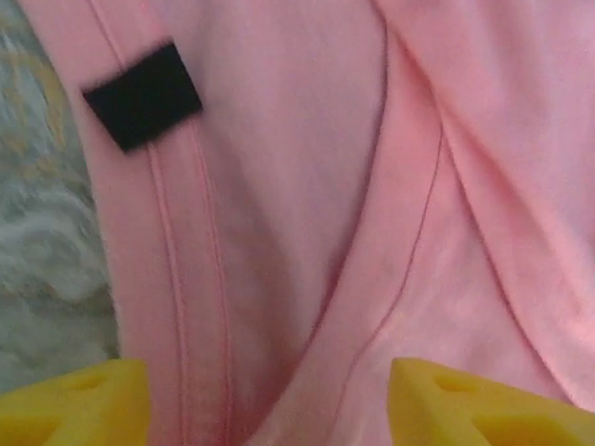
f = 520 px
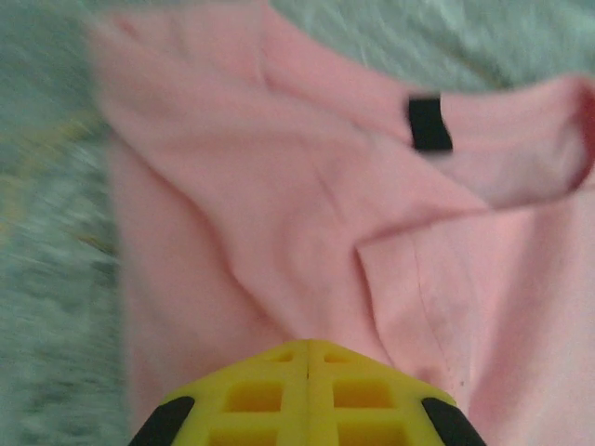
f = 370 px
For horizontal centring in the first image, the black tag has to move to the right.
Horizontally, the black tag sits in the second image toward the right.
